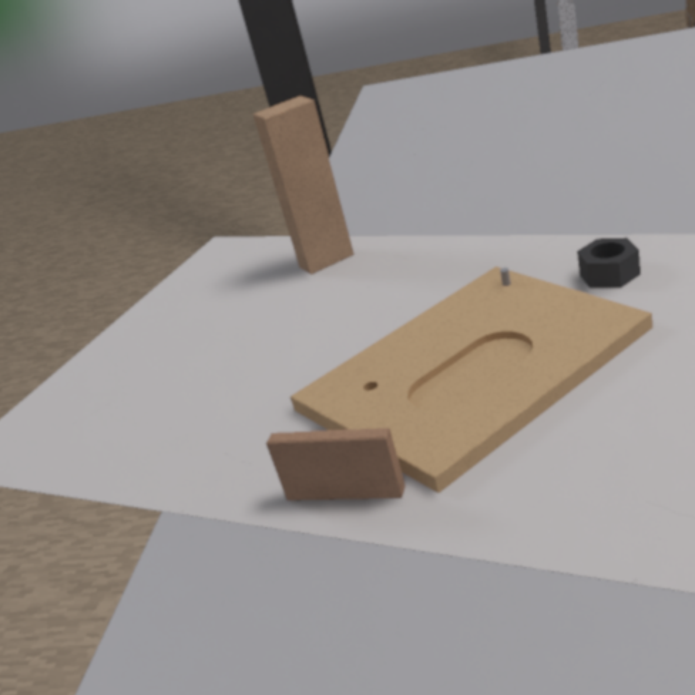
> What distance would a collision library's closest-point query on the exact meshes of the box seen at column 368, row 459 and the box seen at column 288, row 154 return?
23.1 cm
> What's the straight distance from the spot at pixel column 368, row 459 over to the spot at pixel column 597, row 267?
20.4 cm
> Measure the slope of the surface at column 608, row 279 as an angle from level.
90 deg
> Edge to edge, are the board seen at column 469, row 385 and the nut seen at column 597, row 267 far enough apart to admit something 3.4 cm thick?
nope
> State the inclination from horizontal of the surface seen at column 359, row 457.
90 deg
